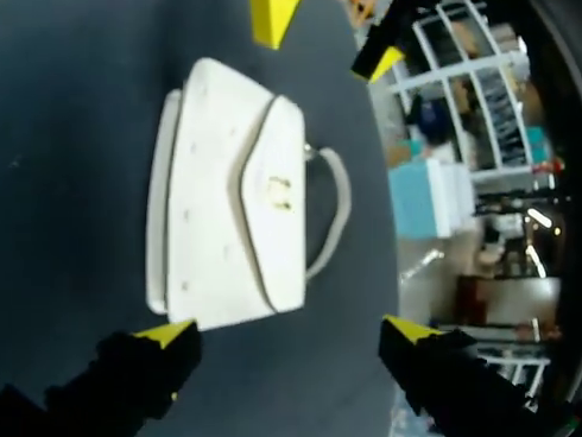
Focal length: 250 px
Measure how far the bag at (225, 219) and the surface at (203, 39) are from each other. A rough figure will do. around 218 millimetres
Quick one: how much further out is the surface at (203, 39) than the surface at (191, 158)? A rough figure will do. around 67 millimetres
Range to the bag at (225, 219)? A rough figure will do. around 170 millimetres
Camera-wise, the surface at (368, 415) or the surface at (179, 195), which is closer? the surface at (179, 195)
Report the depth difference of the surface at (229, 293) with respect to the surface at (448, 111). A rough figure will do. around -2066 millimetres
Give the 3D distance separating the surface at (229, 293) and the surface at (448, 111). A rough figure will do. around 3013 millimetres
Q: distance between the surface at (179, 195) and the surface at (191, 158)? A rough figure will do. around 27 millimetres
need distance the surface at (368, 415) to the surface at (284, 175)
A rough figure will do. around 519 millimetres
